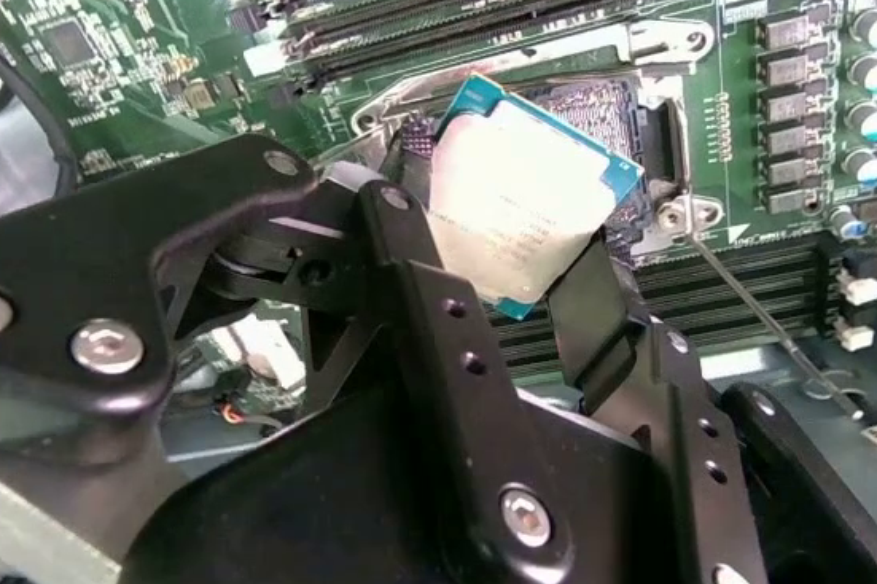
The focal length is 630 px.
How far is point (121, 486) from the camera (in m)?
0.060
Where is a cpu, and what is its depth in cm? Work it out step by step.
Pixel: (530, 190)
Edge pixels: (431, 156), (584, 247)
Span in pixels = sqrt((584 - 431)^2 + (247 - 156)^2) = 178 px
Physical span ≈ 4.3 cm
Distance = focal length * physical span / span in pixels = 630 * 4.3 / 178 = 15.2 cm
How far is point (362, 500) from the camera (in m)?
0.063
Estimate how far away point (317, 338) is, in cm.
10.8
